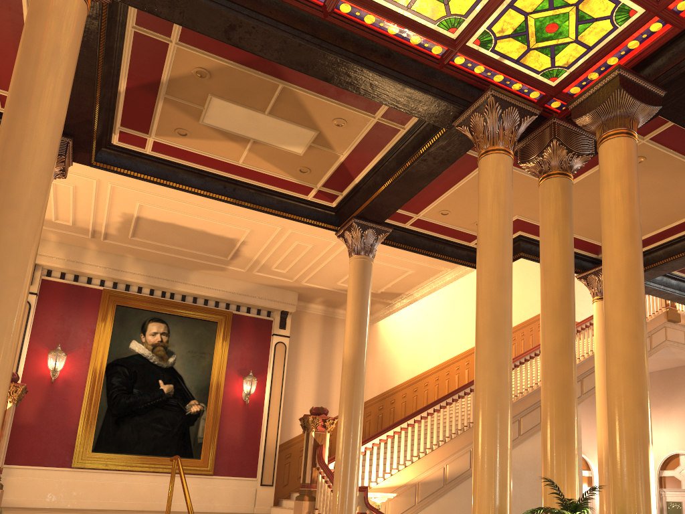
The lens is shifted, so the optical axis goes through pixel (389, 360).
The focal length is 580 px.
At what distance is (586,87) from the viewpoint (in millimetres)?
6083

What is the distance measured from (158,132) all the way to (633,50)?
544 centimetres

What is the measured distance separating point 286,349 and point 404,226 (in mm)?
4738

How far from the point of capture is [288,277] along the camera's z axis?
12.1 m

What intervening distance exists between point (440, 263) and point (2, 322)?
838cm

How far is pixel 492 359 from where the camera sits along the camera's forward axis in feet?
17.5

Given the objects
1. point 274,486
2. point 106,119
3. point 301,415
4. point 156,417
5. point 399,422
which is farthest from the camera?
point 301,415

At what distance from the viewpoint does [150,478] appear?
11199 mm

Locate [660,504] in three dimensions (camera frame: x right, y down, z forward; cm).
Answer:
(740, 389, 1568)

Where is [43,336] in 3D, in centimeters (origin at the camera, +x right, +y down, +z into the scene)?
(-639, -44, 1077)

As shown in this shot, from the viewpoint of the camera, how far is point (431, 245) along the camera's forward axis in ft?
32.0

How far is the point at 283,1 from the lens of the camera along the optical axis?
16.8ft

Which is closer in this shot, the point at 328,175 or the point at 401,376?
the point at 328,175

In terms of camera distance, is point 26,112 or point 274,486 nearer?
point 26,112

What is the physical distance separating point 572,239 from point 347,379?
358 cm

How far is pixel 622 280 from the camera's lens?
17.0ft

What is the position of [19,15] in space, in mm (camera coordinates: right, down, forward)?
(-3525, -3249, 5480)

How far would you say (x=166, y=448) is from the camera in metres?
11.4

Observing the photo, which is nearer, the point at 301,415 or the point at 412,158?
the point at 412,158

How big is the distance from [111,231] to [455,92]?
7035 mm

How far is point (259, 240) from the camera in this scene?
10.4 metres

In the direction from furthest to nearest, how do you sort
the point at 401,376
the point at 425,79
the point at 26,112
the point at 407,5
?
the point at 401,376 → the point at 425,79 → the point at 407,5 → the point at 26,112

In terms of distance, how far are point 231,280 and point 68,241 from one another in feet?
10.0
